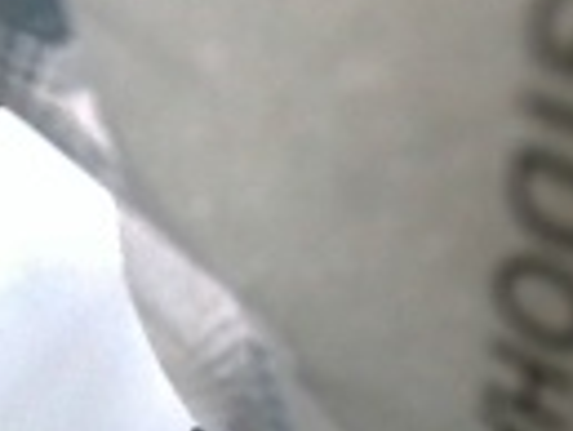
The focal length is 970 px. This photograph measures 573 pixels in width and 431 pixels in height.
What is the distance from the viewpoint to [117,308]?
29.5cm

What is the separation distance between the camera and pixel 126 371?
27.6 cm

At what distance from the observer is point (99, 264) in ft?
1.023

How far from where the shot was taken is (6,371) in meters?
0.292

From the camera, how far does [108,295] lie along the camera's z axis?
11.83 inches

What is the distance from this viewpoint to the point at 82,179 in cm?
34.6
